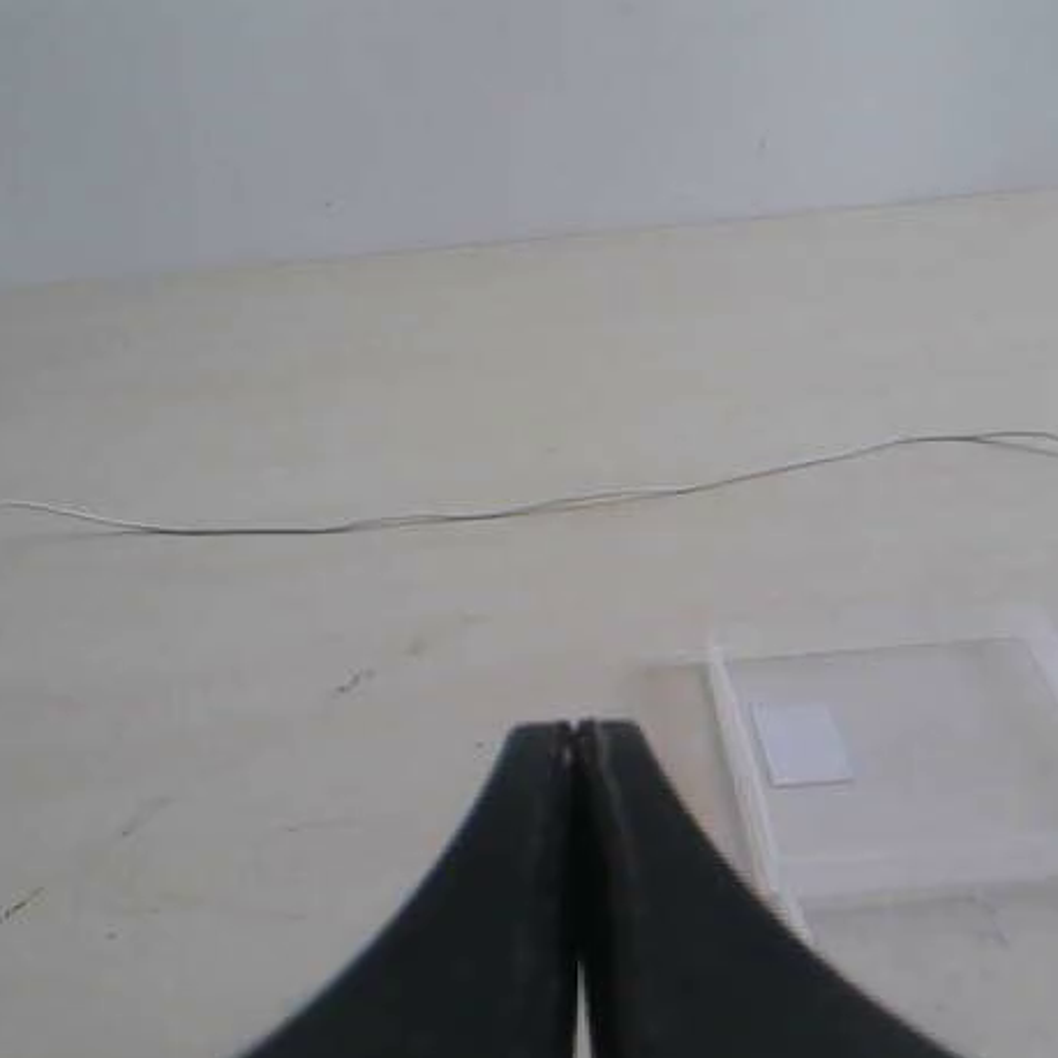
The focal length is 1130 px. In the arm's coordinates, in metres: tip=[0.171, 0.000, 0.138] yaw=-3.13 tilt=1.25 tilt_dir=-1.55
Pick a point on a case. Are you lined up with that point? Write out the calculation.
Case: at (959, 784)
Spot straight below the gripper: below the image
Error right in the image ≈ 0.113 m
Error up in the image ≈ 0.135 m
Image right, in the arm's axes = (cos(yaw), sin(yaw)) = (cos(-3.13), sin(-3.13)) = (-1.000, -0.012)
Image up, in the arm's axes = (-sin(yaw), cos(yaw)) = (0.012, -1.000)
Move = error right · image right + error up · image up = 0.113 · (-1.000, -0.012) + 0.135 · (0.012, -1.000) = (-0.111, -0.136) m
Goal = tip + move = (0.171, 0.000) + (-0.111, -0.136) = (0.060, -0.136) m
Distance to move = √((-0.111)² + (-0.136)²) = 0.176 m
Lined up (within 0.02 m)? 0.176 ≥ 0.02, so no
